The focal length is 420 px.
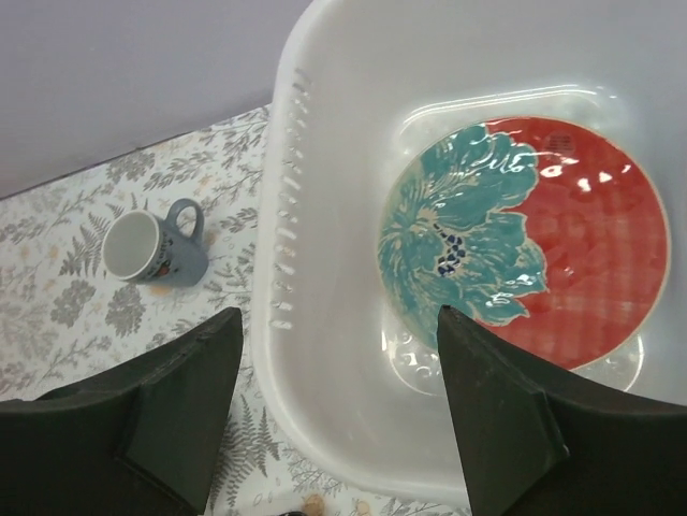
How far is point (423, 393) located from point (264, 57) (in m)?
0.36

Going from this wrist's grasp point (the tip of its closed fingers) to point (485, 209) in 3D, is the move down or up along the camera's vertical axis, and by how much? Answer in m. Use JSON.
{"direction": "up", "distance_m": 0.065}

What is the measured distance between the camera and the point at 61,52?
39.4cm

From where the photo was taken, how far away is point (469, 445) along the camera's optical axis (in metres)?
0.11

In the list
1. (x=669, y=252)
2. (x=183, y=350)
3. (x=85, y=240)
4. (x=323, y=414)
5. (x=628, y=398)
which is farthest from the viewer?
(x=85, y=240)

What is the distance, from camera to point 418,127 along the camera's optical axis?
0.41 metres

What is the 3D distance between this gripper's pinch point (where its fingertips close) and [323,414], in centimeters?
12.1

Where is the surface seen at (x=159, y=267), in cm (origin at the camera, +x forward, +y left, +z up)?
(38.8, 17.1, -0.4)

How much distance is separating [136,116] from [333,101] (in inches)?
11.43

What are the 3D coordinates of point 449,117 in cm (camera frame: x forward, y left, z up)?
(40.1, -10.0, 13.8)

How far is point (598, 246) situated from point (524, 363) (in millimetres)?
273

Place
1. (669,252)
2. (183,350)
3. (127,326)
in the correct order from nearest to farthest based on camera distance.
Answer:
(183,350), (669,252), (127,326)

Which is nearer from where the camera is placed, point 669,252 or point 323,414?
point 323,414

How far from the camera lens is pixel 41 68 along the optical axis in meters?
0.41

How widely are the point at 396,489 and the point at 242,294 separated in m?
0.28

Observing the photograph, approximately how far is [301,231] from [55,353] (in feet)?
1.36

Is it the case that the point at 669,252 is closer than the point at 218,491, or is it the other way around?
the point at 669,252

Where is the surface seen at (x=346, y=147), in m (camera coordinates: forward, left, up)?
(0.354, -0.002, 0.096)

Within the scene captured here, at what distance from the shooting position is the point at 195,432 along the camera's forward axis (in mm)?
101

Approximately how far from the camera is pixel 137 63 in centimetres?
41.9

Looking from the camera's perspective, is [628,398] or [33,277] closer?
[628,398]

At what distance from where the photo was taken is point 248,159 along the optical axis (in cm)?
47.9

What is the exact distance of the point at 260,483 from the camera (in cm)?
38.4

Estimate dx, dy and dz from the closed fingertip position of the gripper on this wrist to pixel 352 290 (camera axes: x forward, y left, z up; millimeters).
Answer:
(211, -9, -5)

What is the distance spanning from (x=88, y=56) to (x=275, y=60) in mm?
179

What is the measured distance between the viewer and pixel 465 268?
0.35m

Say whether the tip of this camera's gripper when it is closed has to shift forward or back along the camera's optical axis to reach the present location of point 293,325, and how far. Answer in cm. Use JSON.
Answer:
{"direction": "forward", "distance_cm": 11.6}
